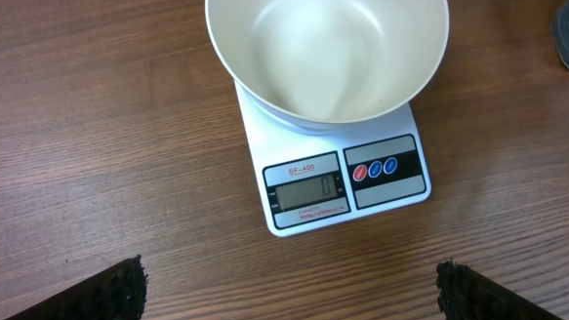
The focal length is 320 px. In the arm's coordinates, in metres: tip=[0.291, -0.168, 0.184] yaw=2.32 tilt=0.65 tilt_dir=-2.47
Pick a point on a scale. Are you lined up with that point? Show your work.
Scale: pixel (345, 175)
Where the gripper would land if lowered straight down: (285, 245)
Error right in the picture ≈ 0.051 m
Error up in the picture ≈ 0.062 m
Picture right, in the arm's axes = (cos(yaw), sin(yaw)) = (cos(2.32), sin(2.32)) = (-0.681, 0.732)
Picture up, in the arm's axes = (-sin(yaw), cos(yaw)) = (-0.732, -0.681)
Move = error right · picture right + error up · picture up = 0.051 · (-0.681, 0.732) + 0.062 · (-0.732, -0.681) = (-0.080, -0.005) m
New position = tip + move = (0.291, -0.168) + (-0.080, -0.005) = (0.211, -0.173) m
Length of the move = √((-0.080)² + (-0.005)²) = 0.080 m
Lined up (within 0.02 m)? 0.080 ≥ 0.02, so no
